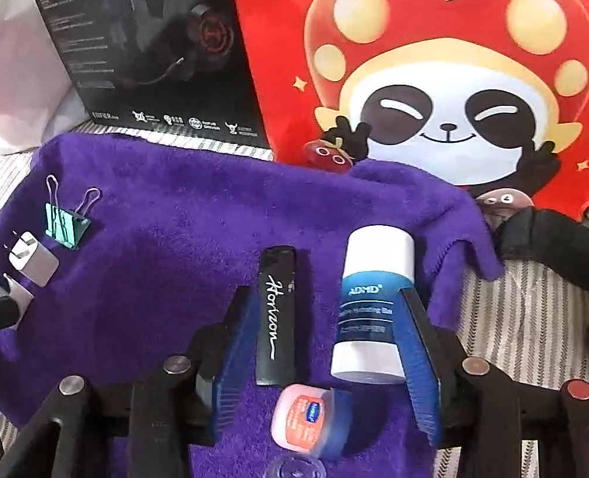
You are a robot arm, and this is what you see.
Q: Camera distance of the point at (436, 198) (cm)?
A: 17.7 cm.
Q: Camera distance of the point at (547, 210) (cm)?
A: 18.0 cm.
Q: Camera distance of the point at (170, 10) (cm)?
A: 18.5 cm.
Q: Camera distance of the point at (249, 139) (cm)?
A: 26.6 cm.
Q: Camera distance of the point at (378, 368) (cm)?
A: 14.6 cm.
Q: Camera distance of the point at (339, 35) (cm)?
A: 15.1 cm.
